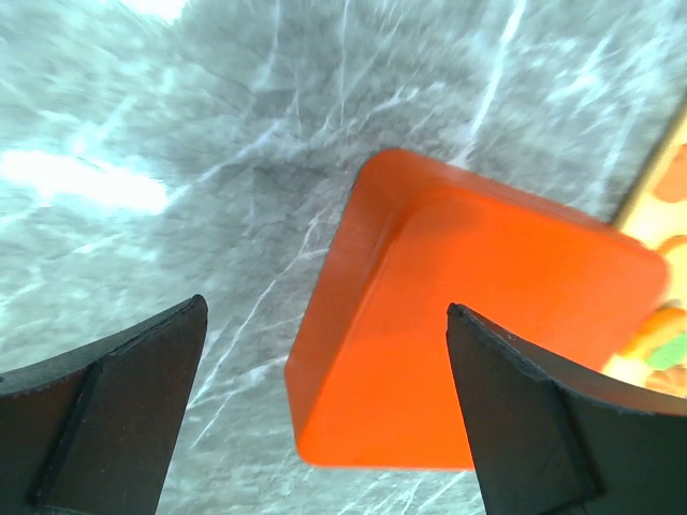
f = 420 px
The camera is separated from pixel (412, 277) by 19.9 centimeters.
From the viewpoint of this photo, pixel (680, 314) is 35.6 centimeters away.
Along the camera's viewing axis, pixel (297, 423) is 24.7 centimeters out.
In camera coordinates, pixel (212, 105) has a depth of 20.3 centimeters.
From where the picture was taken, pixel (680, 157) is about 28.3 centimeters away.
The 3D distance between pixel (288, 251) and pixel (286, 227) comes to 1.5 centimeters.
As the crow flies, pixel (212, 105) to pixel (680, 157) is 30.4 centimeters.
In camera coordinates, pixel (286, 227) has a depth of 24.3 centimeters.
